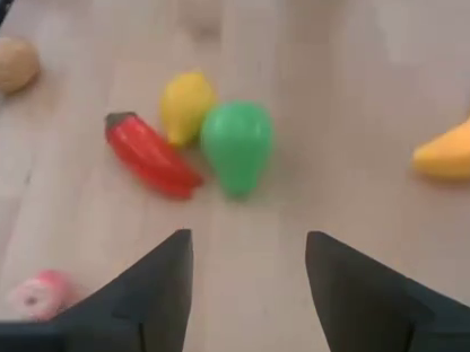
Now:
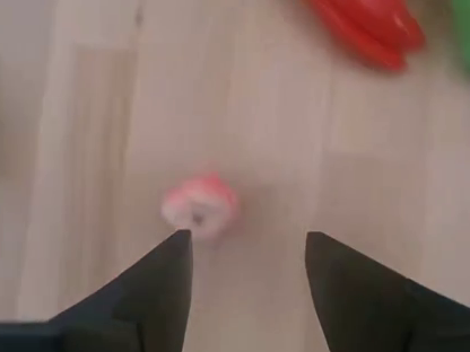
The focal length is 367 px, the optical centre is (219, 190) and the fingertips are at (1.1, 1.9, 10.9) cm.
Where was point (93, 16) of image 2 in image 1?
out of view
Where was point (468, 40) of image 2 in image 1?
[223, 174]
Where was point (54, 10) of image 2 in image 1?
out of view
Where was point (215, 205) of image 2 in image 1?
[45, 289]
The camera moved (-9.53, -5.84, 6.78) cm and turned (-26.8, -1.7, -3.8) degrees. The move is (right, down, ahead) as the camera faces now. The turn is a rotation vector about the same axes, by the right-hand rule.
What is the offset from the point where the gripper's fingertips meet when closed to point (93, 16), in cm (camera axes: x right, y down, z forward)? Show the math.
Match in image 1: out of view, so can't triangulate
Depth by eye ≈ 18.7 cm
Right of the camera ≈ -6.5 cm
Down from the camera ≈ -9.0 cm
From the fingertips = (right, down, depth) - fingertips = (-6.5, -9.0, 18.7) - (1.1, 1.9, 10.9) = (-7.6, -10.9, 7.8) cm
Between the fingers? no
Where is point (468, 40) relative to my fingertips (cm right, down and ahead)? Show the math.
Match in image 1: (223, 174)
Lens distortion: small
Without the rotation = (223, 174) rotated by (26.8, 1.7, 3.8) degrees = (243, -15)
Disparity in x = 243 - 468 = -225 px
Pixels from centre = 243 - 219 = 24 px
Depth = (focal length × move right - pixels from centre × move ahead) / disparity = (367 × (-9.53) - 24 × 6.78) / (-225) = (-3497.51 - 162.72) / (-225) = -3660.23 / (-225) = 16.3 cm
Right of the camera ≈ 11.2 cm
Down from the camera ≈ -6.8 cm
From the fingertips = (right, down, depth) - fingertips = (11.2, -6.8, 16.3) - (1.1, 1.9, 10.9) = (10.1, -8.7, 5.4) cm
Between the fingers? no
